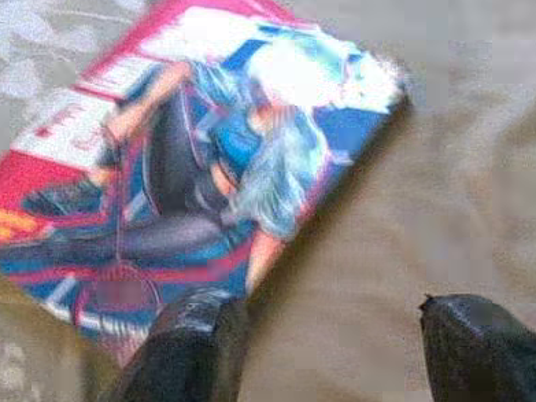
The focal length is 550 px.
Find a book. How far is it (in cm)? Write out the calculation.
Pixel: (162, 177)
Edges: (50, 312), (290, 14)
Apparent span = √((290 - 50)² + (312 - 14)²) = 383 px
Actual span ≈ 18.2 cm
Depth = focal length · actual span / apparent span = 550 · 18.2 / 383 = 26.1 cm
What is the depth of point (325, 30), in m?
0.279
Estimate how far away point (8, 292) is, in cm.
23.7
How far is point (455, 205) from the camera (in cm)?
25.3
